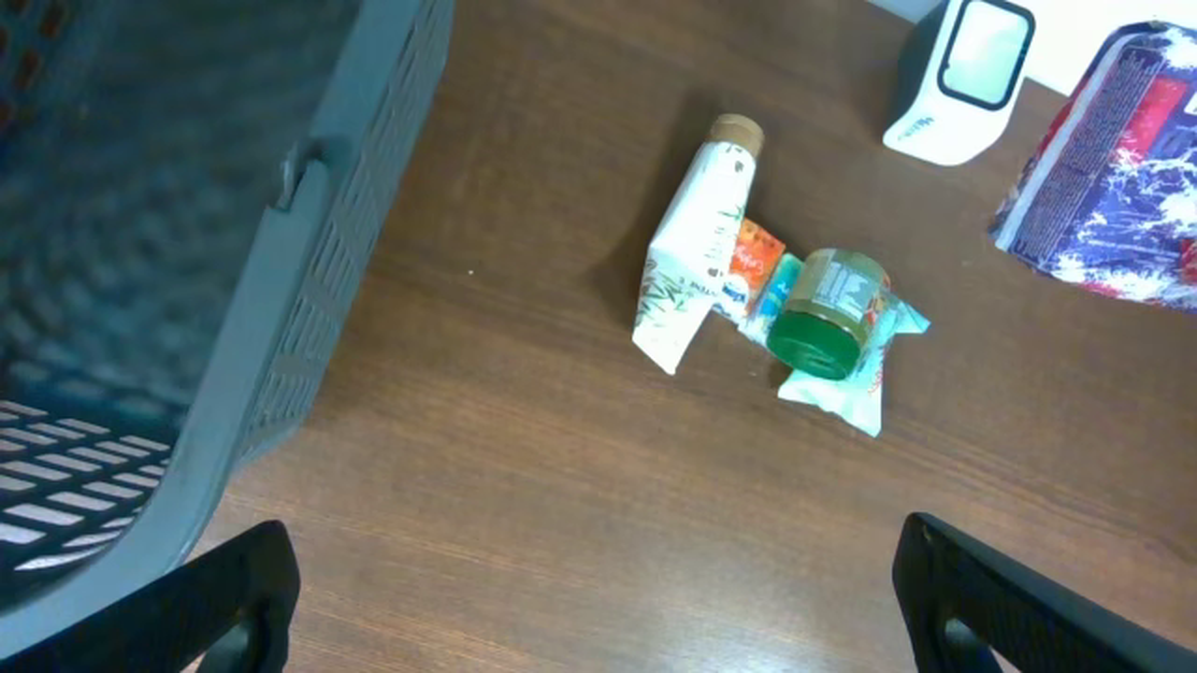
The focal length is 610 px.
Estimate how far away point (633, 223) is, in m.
0.504
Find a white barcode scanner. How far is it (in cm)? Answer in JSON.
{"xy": [966, 47], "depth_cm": 50.7}
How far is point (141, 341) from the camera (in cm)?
39.2
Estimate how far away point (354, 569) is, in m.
0.427
